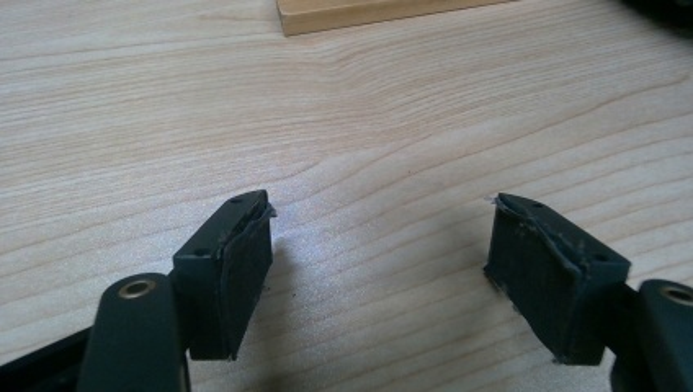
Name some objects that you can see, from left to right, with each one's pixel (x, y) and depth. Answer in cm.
- black object: [143, 330], 6.2 cm
- black object: [571, 288], 7.7 cm

